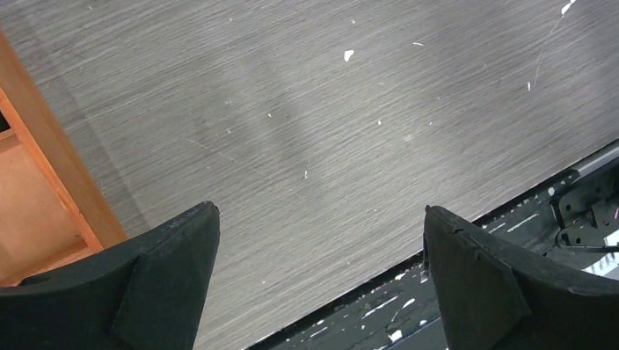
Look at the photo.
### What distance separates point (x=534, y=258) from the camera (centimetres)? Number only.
8.9

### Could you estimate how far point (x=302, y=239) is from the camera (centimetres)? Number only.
32.9

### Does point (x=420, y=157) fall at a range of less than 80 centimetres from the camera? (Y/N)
Y

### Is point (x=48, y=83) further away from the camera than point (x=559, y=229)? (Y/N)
N

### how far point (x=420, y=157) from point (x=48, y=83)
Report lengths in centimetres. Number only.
29.7

